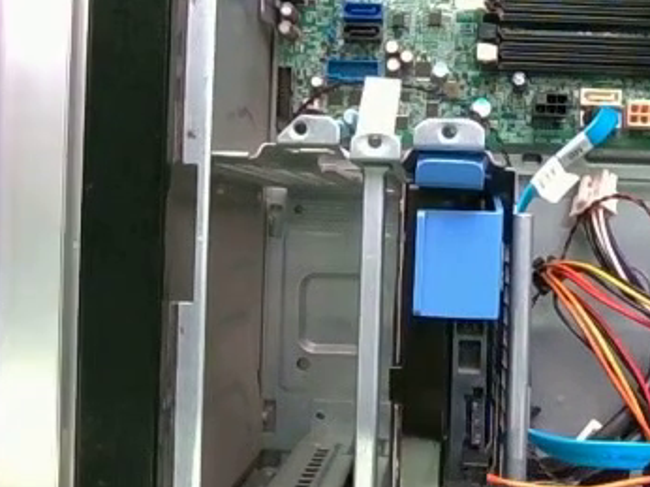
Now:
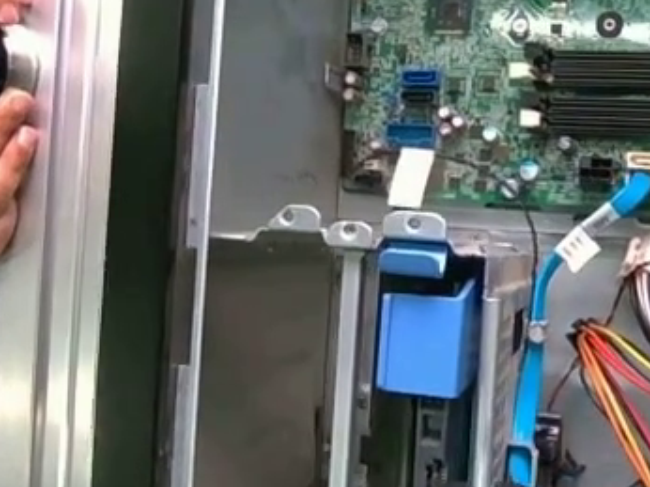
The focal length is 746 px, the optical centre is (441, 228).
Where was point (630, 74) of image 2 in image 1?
[580, 10]
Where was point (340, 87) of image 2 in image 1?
[275, 20]
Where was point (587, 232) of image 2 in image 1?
[561, 163]
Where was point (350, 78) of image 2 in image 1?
[286, 9]
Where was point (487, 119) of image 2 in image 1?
[434, 56]
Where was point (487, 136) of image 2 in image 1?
[437, 72]
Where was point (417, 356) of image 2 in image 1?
[456, 276]
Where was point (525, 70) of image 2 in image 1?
[479, 2]
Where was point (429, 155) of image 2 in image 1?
[396, 84]
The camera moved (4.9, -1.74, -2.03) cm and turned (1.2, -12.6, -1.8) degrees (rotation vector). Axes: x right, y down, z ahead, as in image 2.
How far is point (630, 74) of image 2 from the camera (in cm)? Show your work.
Same point in image 1: (580, 10)
Lens distortion: small
Without the rotation = (580, 10) rotated by (-1.2, 12.6, 1.8) degrees = (766, 20)
Disparity in x = 766 − 630 = 136 px
Pixels from centre = 766 − 441 = 325 px
Depth = (focal length × move right − pixels from centre × move ahead) / disparity = (746 × 4.9 − 325 × (-2.03)) / 136 = (3655.4 − (-659.75)) / 136 = 4315.15 / 136 = 31.7 cm
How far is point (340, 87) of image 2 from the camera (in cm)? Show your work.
Same point in image 1: (275, 20)
Lens distortion: small
Without the rotation = (275, 20) rotated by (-1.2, 12.6, 1.8) degrees = (448, 39)
Disparity in x = 448 − 340 = 108 px
Pixels from centre = 448 − 441 = 7 px
Depth = (focal length × move right − pixels from centre × move ahead) / disparity = (746 × 4.9 − 7 × (-2.03)) / 108 = (3655.4 − (-14.21)) / 108 = 3669.61 / 108 = 34.0 cm
